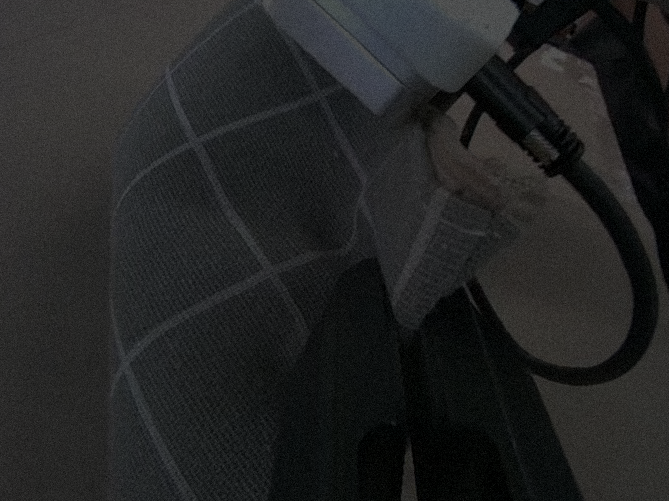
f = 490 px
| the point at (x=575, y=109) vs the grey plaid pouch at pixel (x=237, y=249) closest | the grey plaid pouch at pixel (x=237, y=249) |
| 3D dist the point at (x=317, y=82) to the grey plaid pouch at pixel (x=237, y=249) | 4.6 cm |
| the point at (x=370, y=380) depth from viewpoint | 6.1 cm |
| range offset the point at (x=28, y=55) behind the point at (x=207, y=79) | 13.6 cm |
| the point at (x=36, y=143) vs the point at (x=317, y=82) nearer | the point at (x=317, y=82) |
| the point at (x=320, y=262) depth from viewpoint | 10.5 cm |
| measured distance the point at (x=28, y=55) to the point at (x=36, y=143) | 8.3 cm |
